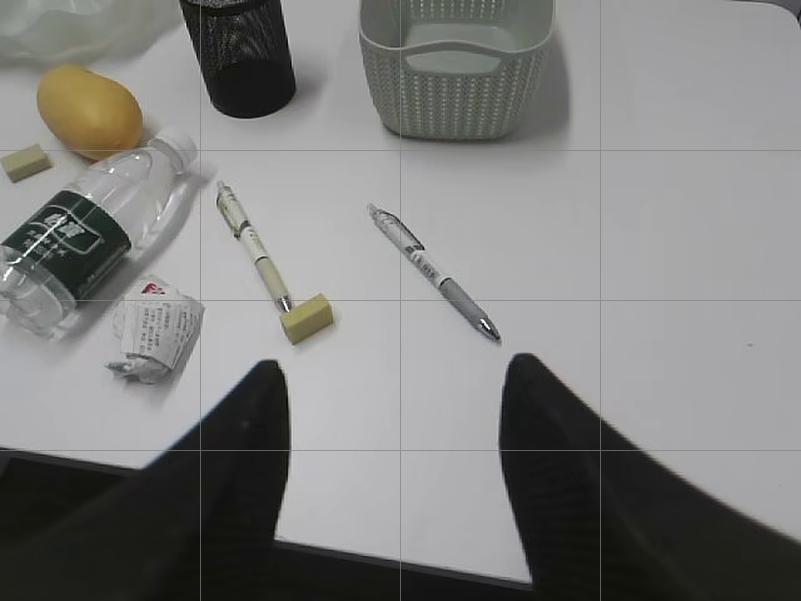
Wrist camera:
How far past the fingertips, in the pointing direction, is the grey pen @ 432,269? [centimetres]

28.2 cm.

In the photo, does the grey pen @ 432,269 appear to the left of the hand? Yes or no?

No.

